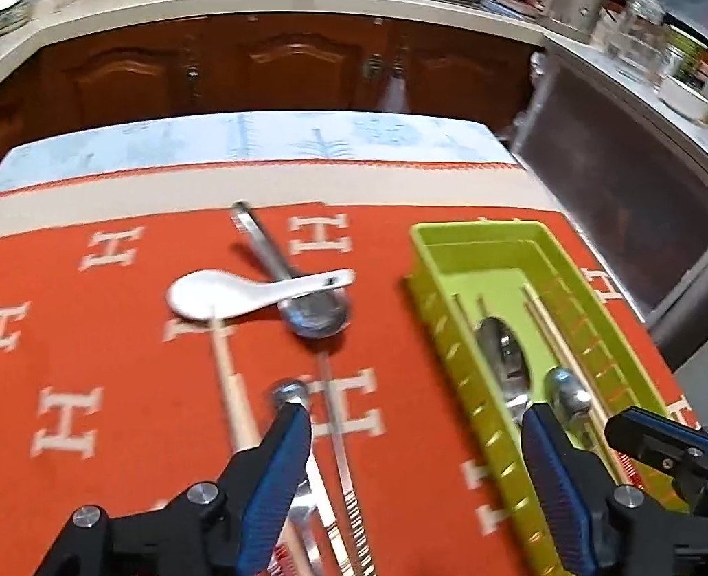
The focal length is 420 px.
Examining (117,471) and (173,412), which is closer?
(117,471)

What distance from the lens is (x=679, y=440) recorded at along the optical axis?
0.13 m

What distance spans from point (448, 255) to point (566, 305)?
0.322 ft

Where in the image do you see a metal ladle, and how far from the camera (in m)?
(314,313), 0.264 m

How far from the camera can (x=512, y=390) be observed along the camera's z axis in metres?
0.23

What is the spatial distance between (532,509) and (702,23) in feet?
3.67

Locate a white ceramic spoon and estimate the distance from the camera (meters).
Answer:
(228,296), 0.272 meters

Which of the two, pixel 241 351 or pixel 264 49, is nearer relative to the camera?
pixel 241 351

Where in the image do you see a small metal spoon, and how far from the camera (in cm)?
(290,391), 23.8 cm

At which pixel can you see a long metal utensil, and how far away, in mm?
(340, 454), 219 mm

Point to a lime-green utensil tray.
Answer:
(448, 251)

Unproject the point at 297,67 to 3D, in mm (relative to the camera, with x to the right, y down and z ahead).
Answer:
(-123, -435, 754)

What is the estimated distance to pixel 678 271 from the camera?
55.0 cm

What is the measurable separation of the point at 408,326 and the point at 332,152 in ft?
0.77

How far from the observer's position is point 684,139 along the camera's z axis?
489 mm

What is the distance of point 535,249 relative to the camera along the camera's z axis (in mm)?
319

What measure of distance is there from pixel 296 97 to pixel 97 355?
70.8 centimetres

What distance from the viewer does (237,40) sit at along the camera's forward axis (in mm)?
681

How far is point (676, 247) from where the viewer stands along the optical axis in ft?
1.81

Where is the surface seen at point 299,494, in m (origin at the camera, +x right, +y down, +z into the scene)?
(-0.031, 0.106, 0.201)

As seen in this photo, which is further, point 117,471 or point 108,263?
point 108,263

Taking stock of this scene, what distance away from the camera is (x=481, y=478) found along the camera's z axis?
0.22 m
